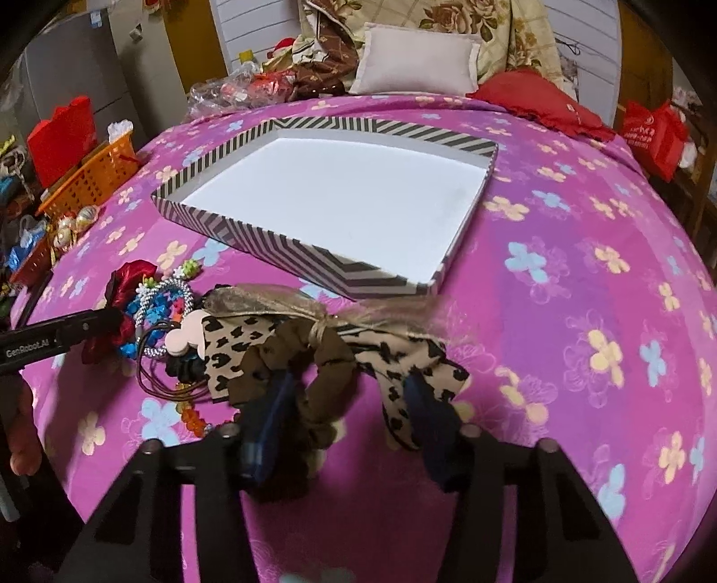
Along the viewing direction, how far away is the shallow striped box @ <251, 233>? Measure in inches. ~6.5 in
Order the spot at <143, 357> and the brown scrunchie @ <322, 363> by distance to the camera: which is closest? the brown scrunchie @ <322, 363>
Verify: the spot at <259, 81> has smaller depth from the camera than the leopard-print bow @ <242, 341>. nope
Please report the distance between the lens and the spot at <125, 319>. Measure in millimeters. ~158 mm
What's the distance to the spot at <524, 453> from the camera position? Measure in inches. ~2.4 in
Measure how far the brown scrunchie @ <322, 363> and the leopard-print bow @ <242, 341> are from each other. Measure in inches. ~1.8 in
